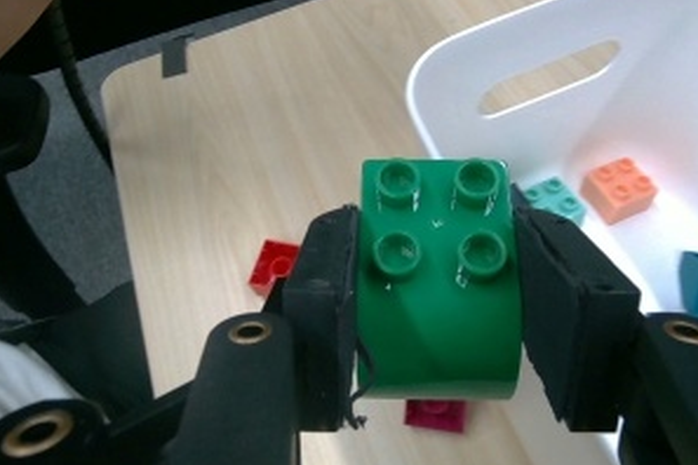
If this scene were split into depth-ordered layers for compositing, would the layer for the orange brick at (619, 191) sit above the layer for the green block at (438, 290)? no
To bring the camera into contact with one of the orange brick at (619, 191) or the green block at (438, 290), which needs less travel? the green block
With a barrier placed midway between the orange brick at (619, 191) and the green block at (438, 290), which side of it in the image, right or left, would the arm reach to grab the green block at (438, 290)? left
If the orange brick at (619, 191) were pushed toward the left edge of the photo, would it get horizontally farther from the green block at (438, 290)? no
